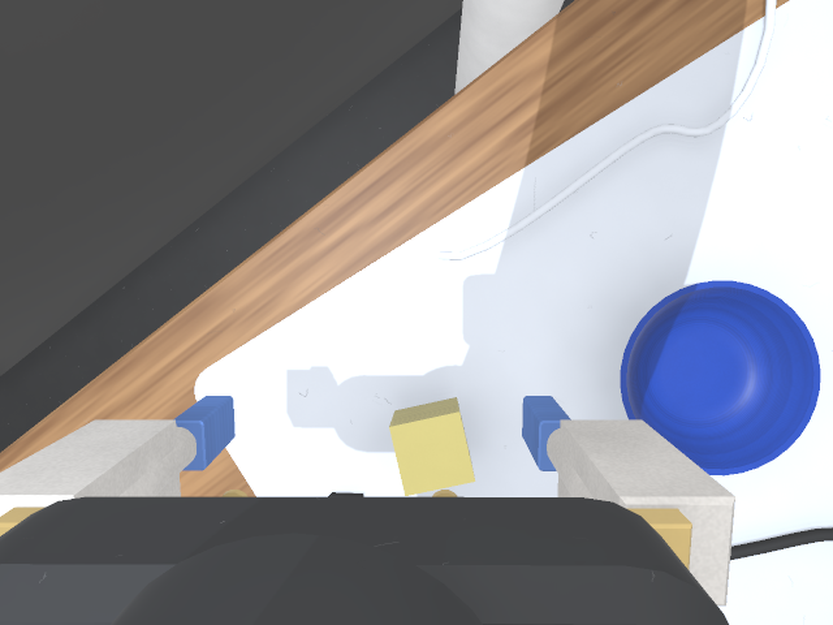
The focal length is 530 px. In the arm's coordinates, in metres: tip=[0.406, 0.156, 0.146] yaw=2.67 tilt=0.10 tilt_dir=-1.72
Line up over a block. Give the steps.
Block: at (431, 447)
Spot straight below the gripper: (401, 366)
Gap right in the picture ≈ 0.015 m
Gap up in the picture ≈ -0.033 m
Picture right, in the arm's axes = (cos(yaw), sin(yaw)) = (cos(2.67), sin(2.67)) = (-0.891, 0.454)
Picture up, in the arm's axes = (-sin(yaw), cos(yaw)) = (-0.454, -0.891)
Move = gap right × picture right + gap up × picture up = 0.015 × (-0.891, 0.454) + (-0.033) × (-0.454, -0.891) = (0.002, 0.036) m
Goal = tip + move = (0.406, 0.156) + (0.002, 0.036) = (0.408, 0.192) m
Distance to move = √(0.002² + 0.036²) = 0.036 m
Lined up before the move (within 0.02 m)? 0.036 ≥ 0.02, so no
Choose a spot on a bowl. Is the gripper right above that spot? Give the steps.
Bowl: at (723, 375)
Spot straight below the gripper: (401, 366)
Gap right in the picture ≈ 0.158 m
Gap up in the picture ≈ -0.004 m
Picture right, in the arm's axes = (cos(yaw), sin(yaw)) = (cos(2.67), sin(2.67)) = (-0.891, 0.454)
Picture up, in the arm's axes = (-sin(yaw), cos(yaw)) = (-0.454, -0.891)
Move = gap right × picture right + gap up × picture up = 0.158 × (-0.891, 0.454) + (-0.004) × (-0.454, -0.891) = (-0.139, 0.075) m
Goal = tip + move = (0.406, 0.156) + (-0.139, 0.075) = (0.267, 0.231) m
Distance to move = √((-0.139)² + 0.075²) = 0.158 m
Lined up (within 0.02 m)? 0.158 ≥ 0.02, so no
